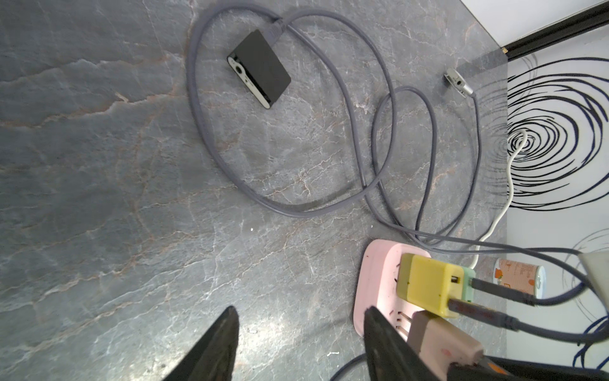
Shift needed to aim at the black player, excluding any forward motion in m? Count right and up as positive.
Answer: -0.030, 0.090
Give me the fingertip distance to the strip. In m, please.
Answer: 0.140
tcp to the black player along the approach axis, how far
In m, please.
Answer: 0.106
